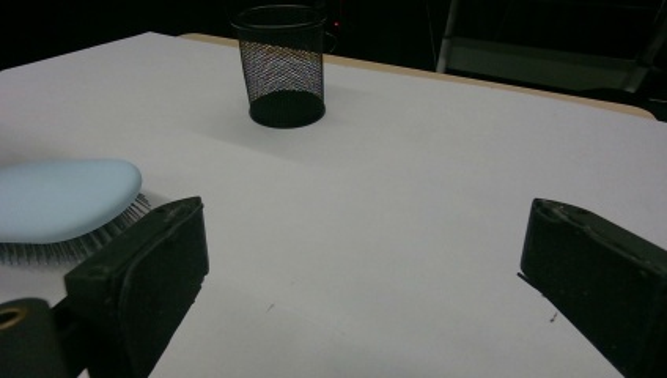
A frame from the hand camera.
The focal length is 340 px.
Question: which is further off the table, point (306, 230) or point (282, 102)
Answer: point (282, 102)

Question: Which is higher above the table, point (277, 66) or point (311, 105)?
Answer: point (277, 66)

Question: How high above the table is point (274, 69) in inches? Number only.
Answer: 2.4

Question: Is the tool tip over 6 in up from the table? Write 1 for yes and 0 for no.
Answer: 0

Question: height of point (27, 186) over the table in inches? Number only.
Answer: 1.6

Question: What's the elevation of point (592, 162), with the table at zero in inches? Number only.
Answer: 0.0

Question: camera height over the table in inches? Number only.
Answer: 6.7

